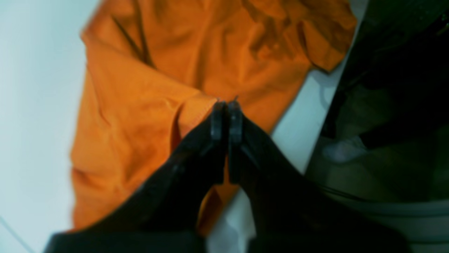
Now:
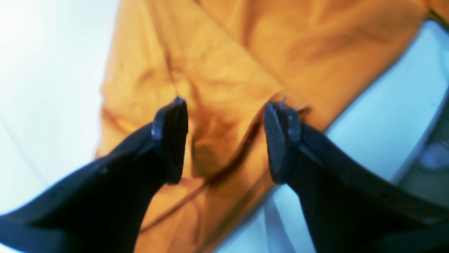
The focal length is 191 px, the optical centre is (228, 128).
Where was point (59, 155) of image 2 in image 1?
[35, 217]
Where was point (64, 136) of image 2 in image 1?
[37, 198]
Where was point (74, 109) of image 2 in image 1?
[45, 169]
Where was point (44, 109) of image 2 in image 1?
[9, 176]
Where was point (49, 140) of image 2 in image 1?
[20, 204]
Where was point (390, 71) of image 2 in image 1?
[292, 103]
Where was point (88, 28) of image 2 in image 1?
[48, 92]
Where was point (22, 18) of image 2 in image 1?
out of view
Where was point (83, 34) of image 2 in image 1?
[44, 98]
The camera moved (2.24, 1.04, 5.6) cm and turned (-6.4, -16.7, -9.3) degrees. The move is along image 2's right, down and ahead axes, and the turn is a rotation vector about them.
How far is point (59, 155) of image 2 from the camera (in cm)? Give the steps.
Same point in image 1: (35, 217)
Lens distortion: too large to triangulate
Depth by eye ≈ 17.2 cm
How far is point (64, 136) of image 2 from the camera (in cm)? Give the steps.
Same point in image 1: (37, 198)
Lens distortion: small
Without the rotation = (37, 198) rotated by (6.4, 16.7, 9.3) degrees = (123, 143)
Disparity in x = 123 − 64 = 59 px
Pixels from centre = 123 − 228 = -105 px
Depth = (focal length × move right − pixels from centre × move ahead) ÷ disparity = (191 × 2.24 − (-105) × 5.6) ÷ 59 = (427.84 − (-588)) ÷ 59 = 1015.84 ÷ 59 = 17.2 cm
